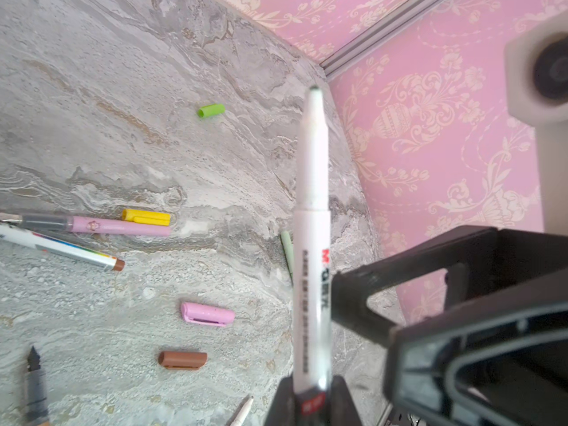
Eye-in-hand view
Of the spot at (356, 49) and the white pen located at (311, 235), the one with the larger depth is the spot at (356, 49).
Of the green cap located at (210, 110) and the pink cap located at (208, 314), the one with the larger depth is the green cap.
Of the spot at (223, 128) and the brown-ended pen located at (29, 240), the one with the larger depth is the spot at (223, 128).
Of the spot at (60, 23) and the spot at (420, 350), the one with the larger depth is the spot at (60, 23).
